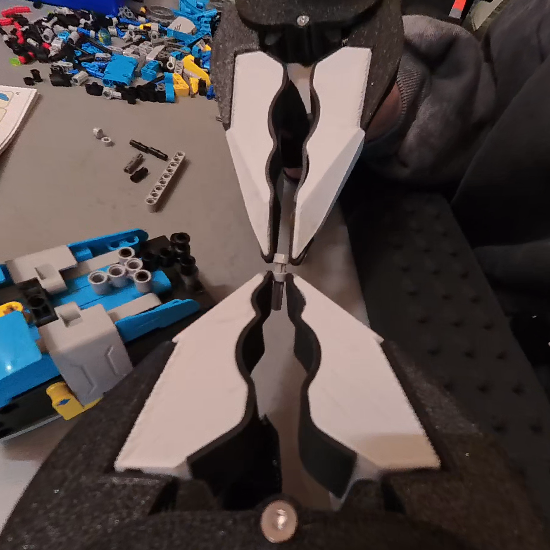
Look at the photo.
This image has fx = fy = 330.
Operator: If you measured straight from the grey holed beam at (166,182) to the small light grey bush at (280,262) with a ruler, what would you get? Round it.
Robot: Approximately 0.15 m
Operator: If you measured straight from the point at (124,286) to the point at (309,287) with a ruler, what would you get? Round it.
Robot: Approximately 0.09 m
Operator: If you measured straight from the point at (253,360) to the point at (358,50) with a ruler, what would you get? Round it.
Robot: Approximately 0.15 m
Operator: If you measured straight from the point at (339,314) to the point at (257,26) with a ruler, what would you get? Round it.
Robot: Approximately 0.15 m
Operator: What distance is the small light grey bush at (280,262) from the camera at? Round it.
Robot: Approximately 0.15 m
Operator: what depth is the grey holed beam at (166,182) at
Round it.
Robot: Approximately 0.26 m
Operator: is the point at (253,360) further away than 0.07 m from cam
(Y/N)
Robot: Y
